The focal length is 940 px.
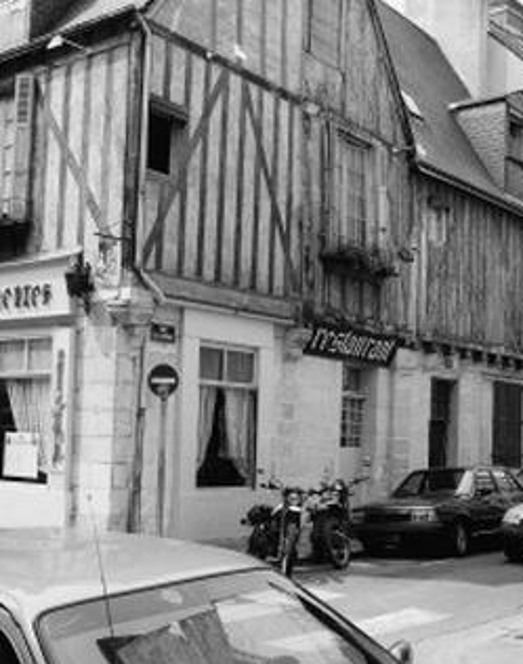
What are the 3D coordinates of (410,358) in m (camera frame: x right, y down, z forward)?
(2.91, 0.52, 18.31)

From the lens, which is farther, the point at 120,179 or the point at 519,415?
the point at 519,415

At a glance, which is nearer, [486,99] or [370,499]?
[370,499]

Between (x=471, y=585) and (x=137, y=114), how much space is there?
789 centimetres

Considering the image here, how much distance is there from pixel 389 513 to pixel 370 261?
16.4 ft

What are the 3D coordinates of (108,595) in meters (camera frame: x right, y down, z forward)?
(-0.45, 0.77, 2.71)

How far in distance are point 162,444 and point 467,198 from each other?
10175 mm

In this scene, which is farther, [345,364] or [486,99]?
[486,99]

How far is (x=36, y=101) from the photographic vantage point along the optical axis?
1465 centimetres

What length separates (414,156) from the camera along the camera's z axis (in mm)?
18815

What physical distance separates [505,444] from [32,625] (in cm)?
1964

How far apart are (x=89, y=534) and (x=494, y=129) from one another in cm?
2054

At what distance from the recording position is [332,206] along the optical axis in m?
16.9

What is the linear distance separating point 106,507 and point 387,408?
6.72 metres

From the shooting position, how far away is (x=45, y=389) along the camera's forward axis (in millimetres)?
14097

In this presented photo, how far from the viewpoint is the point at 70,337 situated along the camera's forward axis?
1366 cm

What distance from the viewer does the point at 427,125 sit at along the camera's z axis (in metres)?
21.1

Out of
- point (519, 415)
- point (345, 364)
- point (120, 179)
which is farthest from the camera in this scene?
point (519, 415)

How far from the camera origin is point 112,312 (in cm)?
1322

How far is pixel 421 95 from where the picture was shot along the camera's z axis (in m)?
22.1

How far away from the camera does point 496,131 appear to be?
22.4 metres

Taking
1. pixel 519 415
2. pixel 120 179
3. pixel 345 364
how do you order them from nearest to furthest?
1. pixel 120 179
2. pixel 345 364
3. pixel 519 415

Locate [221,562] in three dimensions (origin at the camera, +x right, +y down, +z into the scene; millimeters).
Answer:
(-135, 778, 3150)
